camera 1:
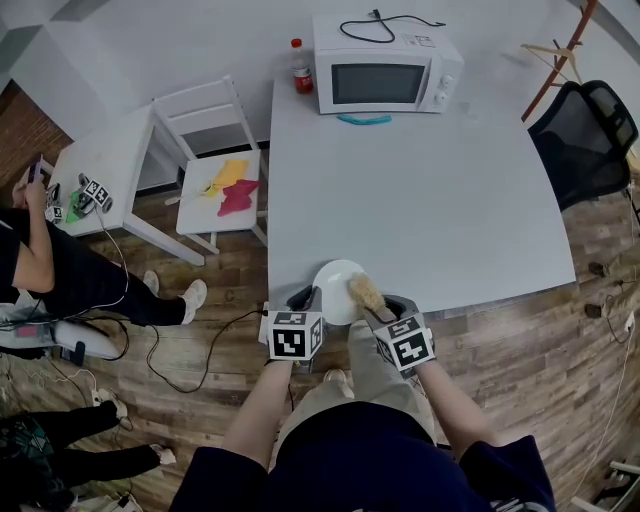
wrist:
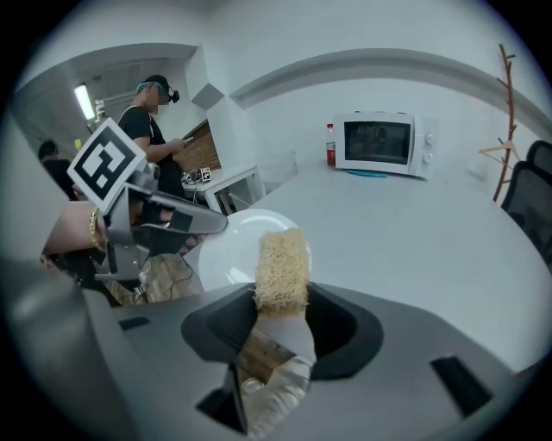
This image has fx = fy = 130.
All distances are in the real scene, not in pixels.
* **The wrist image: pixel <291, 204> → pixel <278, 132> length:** 101.2 cm
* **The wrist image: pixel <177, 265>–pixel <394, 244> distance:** 189.0 cm
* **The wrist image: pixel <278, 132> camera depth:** 104.0 cm
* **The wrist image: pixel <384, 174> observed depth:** 44.0 cm
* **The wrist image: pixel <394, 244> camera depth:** 17.6 cm
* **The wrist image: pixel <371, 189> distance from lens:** 35.6 cm
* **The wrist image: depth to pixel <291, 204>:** 35.6 cm
